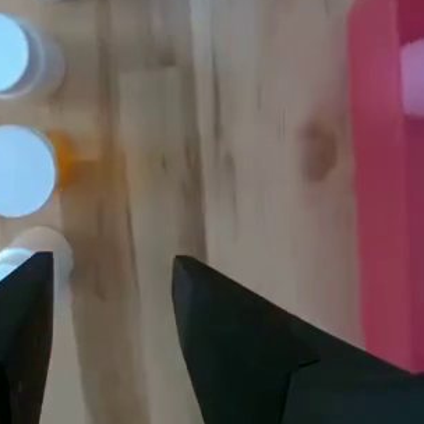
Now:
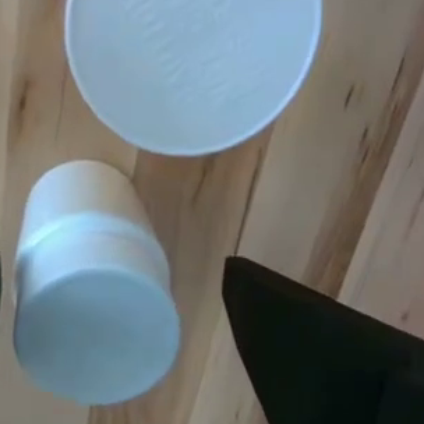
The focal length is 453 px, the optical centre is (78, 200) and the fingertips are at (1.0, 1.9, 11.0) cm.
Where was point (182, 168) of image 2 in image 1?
[86, 218]
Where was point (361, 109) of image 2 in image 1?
[174, 169]
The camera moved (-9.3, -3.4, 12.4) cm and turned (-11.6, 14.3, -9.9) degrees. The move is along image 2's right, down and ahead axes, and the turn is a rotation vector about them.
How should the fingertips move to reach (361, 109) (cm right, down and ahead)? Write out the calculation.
In image 1: (174, 169)
Lens distortion: small
Without the rotation = (174, 169) rotated by (11.6, -14.3, 9.9) degrees = (73, 84)
Disparity in x = 73 − 361 = -288 px
Pixels from centre = 73 − 78 = -5 px
Depth = (focal length × move right − pixels from centre × move ahead) ÷ disparity = (453 × (-9.3) − (-5) × 12.4) ÷ (-288) = (-4212.9 − (-62)) ÷ (-288) = -4150.9 ÷ (-288) = 14.4 cm
Right of the camera = (x − centre x) × depth ÷ focal length = (361 − 78) × 14.4 ÷ 453 = 9.0 cm
Down from the camera = (y − centre y) × depth ÷ focal length = (109 − 200) × 14.4 ÷ 453 = -2.9 cm
Offset = (right, down, depth) − fingertips = (9.0, -2.9, 14.4) − (1.0, 1.9, 11.0) = (8.0, -4.8, 3.4) cm
Is that point where the fingertips would close? no
